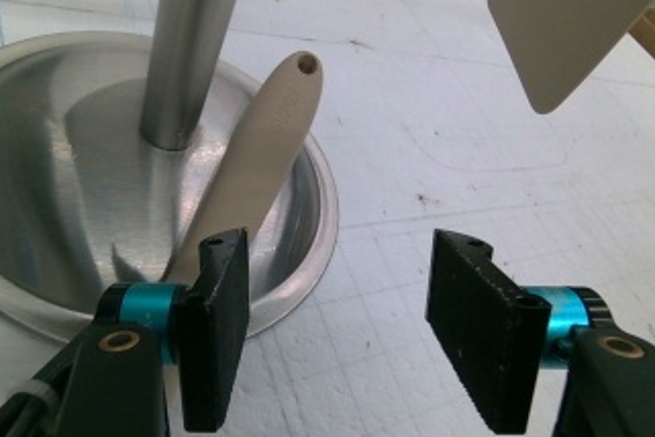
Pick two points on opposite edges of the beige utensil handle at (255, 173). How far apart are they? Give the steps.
True size: about 2.1 cm
Edges: (223, 158), (280, 185)
Apparent size = sqrt((280 - 223)^2 + (185 - 158)^2) = 63 px
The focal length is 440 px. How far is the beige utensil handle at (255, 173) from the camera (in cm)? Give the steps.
Distance from the camera = focal length * true size / apparent size = 440 * 2.1 / 63 = 14.7 cm
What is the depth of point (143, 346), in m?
0.066
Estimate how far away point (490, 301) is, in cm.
7.9
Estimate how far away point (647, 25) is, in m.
1.832
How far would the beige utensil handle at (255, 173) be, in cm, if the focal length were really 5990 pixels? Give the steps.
Distance from the camera = focal length * true size / apparent size = 5990 * 2.1 / 63 = 199.7 cm
